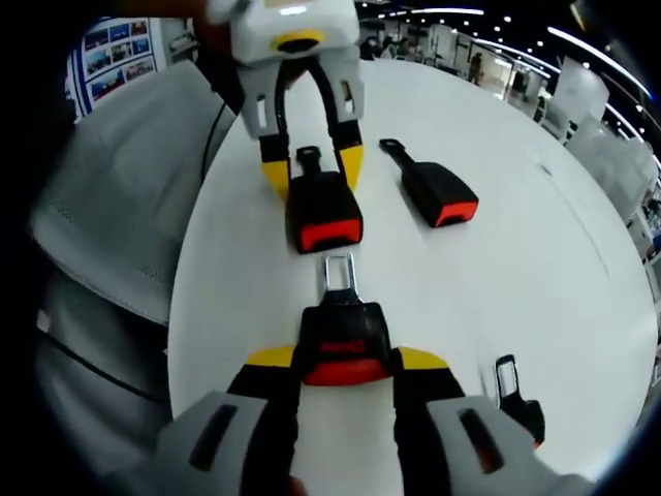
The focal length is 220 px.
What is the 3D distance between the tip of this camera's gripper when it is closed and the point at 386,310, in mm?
42

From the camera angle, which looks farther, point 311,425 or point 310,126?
point 310,126

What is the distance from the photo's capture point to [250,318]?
0.466 feet

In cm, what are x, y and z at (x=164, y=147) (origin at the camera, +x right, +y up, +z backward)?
(-24.0, 14.7, -20.5)

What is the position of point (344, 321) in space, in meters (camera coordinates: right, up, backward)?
(0.004, -0.039, -0.119)

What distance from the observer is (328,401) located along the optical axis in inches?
4.40

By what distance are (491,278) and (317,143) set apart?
262 mm

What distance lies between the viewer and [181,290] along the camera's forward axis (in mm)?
152

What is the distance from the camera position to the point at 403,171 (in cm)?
21.0

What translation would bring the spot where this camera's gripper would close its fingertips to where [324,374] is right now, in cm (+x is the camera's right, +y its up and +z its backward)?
(-1.1, -0.2, 2.3)

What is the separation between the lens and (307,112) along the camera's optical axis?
0.349 m

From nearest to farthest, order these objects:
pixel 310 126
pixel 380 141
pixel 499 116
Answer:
pixel 380 141, pixel 310 126, pixel 499 116

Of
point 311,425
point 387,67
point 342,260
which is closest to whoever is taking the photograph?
point 311,425

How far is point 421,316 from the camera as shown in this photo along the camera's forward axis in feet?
0.464

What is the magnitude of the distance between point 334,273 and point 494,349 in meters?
0.140

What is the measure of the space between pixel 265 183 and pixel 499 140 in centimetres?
46.9

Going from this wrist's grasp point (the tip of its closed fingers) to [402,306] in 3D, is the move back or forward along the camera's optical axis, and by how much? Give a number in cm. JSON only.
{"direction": "forward", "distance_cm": 2.1}

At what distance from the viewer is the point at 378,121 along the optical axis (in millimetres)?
318

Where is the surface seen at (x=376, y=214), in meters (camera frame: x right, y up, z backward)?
(0.035, 0.035, -0.194)

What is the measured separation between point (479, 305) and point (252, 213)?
0.713ft

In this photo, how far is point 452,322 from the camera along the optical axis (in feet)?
0.450

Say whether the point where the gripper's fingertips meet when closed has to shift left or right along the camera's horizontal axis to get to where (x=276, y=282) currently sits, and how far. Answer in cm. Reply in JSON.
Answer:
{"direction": "left", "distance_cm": 5.0}

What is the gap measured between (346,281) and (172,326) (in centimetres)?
14.9

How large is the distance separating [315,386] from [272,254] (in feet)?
0.348

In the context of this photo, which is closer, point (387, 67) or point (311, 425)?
point (311, 425)

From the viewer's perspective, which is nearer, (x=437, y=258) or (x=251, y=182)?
(x=437, y=258)

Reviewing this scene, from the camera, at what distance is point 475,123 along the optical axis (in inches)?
14.31
